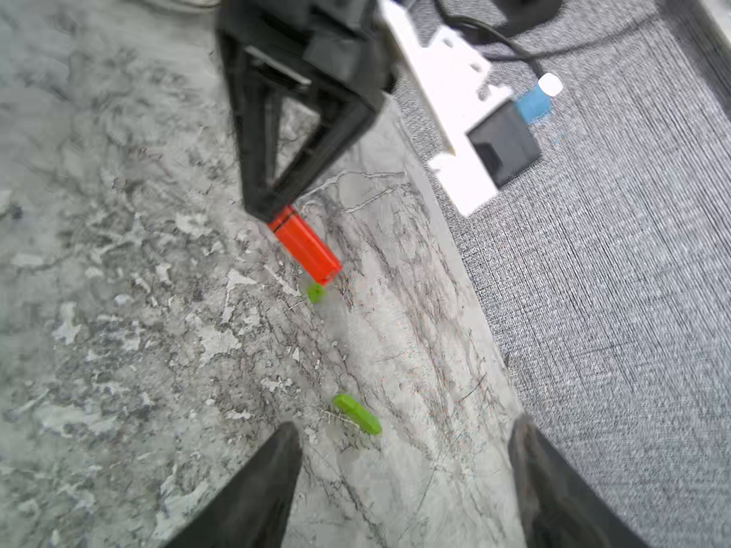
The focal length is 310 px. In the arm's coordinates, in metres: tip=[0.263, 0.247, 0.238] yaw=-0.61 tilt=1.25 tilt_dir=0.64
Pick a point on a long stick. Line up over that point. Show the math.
Long stick: at (357, 414)
Where the gripper would land: (193, 483)
Error right in the picture: about 0.129 m
Error up in the picture: about 0.065 m
Picture right, in the arm's axes = (cos(yaw), sin(yaw)) = (cos(-0.61), sin(-0.61)) = (0.820, -0.573)
Picture up, in the arm's axes = (-sin(yaw), cos(yaw)) = (0.573, 0.820)
Move = error right * picture right + error up * picture up = 0.129 * (0.820, -0.573) + 0.065 * (0.573, 0.820) = (0.143, -0.021) m
New position = tip + move = (0.263, 0.247) + (0.143, -0.021) = (0.406, 0.226) m
Length of the move = sqrt(0.143^2 + (-0.021)^2) = 0.145 m
Lined up before the move (within 0.02 m)? 0.145 >= 0.02, so no
